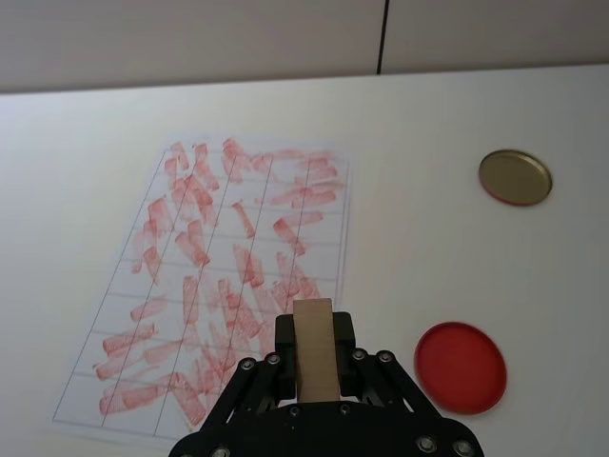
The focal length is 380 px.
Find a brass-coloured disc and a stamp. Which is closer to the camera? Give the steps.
Brass-coloured disc: pixel (514, 176), depth ≈ 35.9 cm
Stamp: pixel (313, 350), depth ≈ 15.4 cm
Depths: 15.4 < 35.9
Answer: stamp
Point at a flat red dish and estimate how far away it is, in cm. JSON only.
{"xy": [461, 366], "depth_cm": 27.5}
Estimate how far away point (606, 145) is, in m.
0.376
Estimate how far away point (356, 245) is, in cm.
33.4
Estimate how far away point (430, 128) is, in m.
0.399
